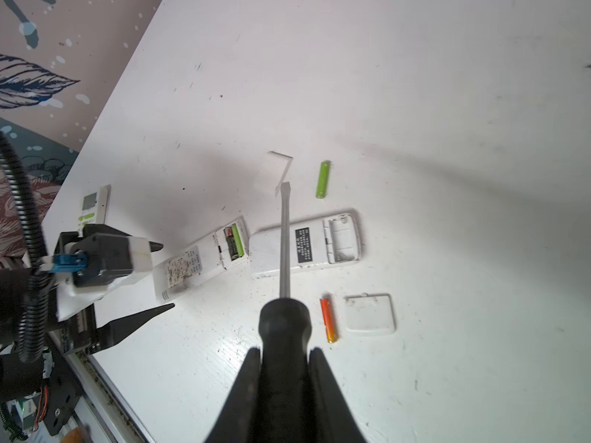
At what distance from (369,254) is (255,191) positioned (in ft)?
0.561

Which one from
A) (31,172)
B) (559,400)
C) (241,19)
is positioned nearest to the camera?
(559,400)

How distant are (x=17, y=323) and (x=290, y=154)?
310 mm

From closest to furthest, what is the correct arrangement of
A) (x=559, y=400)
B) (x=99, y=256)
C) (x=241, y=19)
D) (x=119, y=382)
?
(x=99, y=256)
(x=559, y=400)
(x=119, y=382)
(x=241, y=19)

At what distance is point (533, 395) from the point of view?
0.211 metres

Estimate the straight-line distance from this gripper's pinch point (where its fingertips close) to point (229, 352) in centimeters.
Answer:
24.5

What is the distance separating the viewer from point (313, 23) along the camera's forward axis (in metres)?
0.386

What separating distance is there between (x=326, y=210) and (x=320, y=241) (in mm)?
40

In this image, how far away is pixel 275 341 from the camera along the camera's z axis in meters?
0.078

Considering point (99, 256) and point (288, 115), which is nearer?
point (99, 256)

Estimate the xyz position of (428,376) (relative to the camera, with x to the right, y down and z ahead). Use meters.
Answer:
(0.121, 0.133, 0.236)

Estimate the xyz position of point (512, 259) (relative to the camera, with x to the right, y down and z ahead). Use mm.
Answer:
(197, 32, 236)

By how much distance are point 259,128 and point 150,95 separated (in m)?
0.289

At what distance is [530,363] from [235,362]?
284mm

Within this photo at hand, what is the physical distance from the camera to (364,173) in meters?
0.301

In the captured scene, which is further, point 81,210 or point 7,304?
point 81,210

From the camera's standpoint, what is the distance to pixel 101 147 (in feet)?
1.665

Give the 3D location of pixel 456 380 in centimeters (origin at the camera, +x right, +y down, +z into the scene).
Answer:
(14.2, 13.2, 22.9)

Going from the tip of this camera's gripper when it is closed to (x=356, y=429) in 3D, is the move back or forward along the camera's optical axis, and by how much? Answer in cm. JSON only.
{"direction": "back", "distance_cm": 4.4}

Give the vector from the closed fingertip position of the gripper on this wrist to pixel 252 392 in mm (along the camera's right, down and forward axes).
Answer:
(-6, -10, -34)

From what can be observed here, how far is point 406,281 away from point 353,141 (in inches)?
6.56

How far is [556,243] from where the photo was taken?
22.8 centimetres

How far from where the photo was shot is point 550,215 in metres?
0.234

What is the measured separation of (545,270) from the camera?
22.6 centimetres

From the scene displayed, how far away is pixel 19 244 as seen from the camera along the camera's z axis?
1.817 feet

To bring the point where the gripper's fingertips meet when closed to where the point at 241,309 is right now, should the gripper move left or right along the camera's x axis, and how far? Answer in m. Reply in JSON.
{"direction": "left", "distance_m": 0.064}
